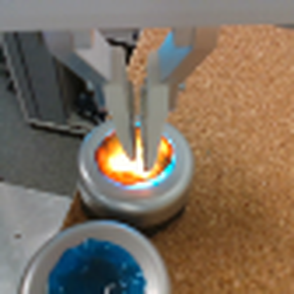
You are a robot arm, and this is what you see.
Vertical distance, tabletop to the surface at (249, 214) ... 0.000 meters
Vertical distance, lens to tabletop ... 0.206 meters
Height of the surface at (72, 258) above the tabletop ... 0.045 meters
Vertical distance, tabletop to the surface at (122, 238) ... 0.041 meters
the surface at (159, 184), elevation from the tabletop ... 0.039 meters
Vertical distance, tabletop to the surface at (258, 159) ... 0.000 meters
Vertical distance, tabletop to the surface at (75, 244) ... 0.041 meters
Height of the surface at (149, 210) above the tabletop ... 0.032 meters
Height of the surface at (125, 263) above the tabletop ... 0.044 meters
